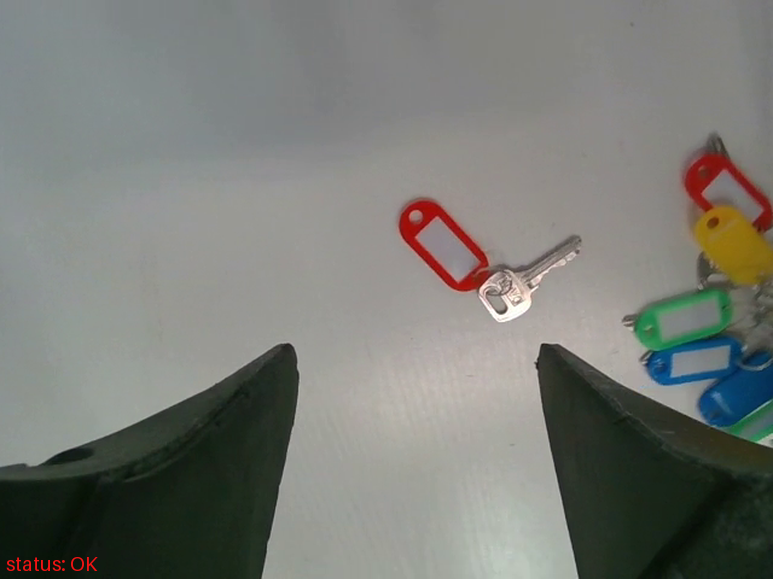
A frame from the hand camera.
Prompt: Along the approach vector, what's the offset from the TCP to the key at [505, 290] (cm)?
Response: Around 7.5 cm to go.

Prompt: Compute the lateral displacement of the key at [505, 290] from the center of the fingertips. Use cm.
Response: Maybe 4.1 cm right.

